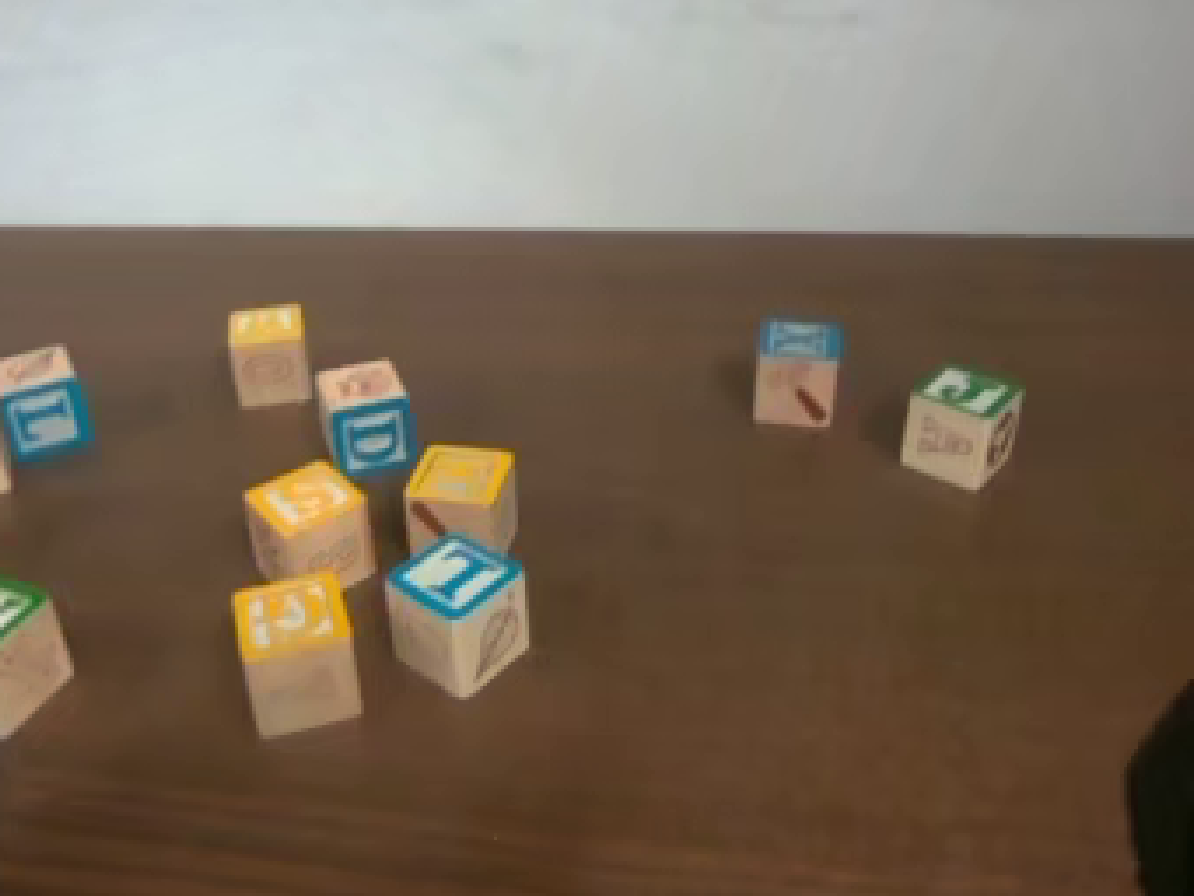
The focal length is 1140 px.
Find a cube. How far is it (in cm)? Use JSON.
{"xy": [456, 586], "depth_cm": 32.9}
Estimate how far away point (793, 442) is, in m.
0.44
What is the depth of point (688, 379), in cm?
48.5
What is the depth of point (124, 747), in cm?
32.1
